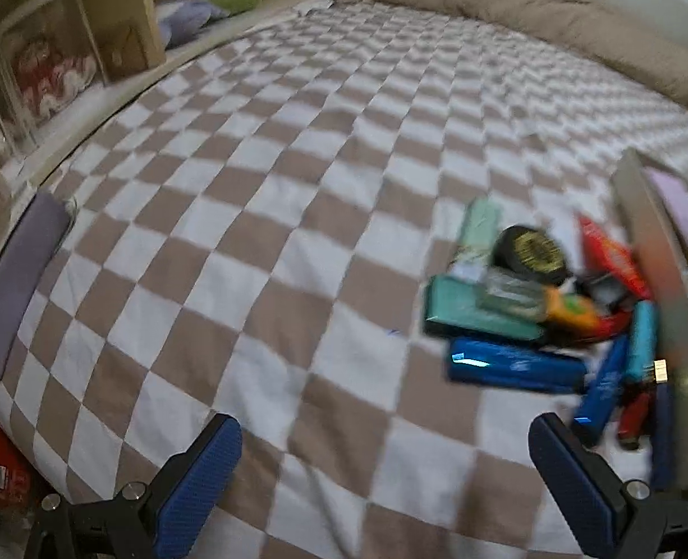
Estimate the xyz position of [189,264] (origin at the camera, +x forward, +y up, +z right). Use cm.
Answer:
(18.7, 1.1, -9.0)

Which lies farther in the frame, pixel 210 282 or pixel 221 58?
pixel 221 58

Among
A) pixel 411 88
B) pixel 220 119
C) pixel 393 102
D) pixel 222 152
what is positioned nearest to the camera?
pixel 222 152

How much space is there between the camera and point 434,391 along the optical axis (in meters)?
0.145

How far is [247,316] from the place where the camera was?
0.167 meters

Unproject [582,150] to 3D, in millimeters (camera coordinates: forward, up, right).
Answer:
(313, 162, 271)

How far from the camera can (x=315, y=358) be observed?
15.4 cm

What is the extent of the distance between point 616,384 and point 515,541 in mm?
102

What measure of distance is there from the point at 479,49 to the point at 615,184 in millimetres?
416

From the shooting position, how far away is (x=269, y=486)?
0.401 feet

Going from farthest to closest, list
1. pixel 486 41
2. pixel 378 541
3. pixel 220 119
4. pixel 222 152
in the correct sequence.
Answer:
pixel 486 41, pixel 220 119, pixel 222 152, pixel 378 541

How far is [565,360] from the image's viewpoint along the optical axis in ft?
0.483

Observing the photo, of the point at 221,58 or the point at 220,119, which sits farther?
the point at 221,58

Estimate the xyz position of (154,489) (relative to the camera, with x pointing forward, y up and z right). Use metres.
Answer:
(0.064, -0.049, -0.049)

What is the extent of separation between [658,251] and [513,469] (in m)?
0.200

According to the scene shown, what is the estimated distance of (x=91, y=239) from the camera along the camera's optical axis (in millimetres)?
203

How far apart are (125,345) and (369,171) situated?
195 millimetres

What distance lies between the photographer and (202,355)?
15.4 centimetres

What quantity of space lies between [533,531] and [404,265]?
0.504ft

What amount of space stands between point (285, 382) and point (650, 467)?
0.674 ft

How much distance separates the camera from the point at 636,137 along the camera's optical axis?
35.8cm

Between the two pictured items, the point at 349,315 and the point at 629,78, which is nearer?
the point at 349,315

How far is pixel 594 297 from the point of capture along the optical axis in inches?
6.68
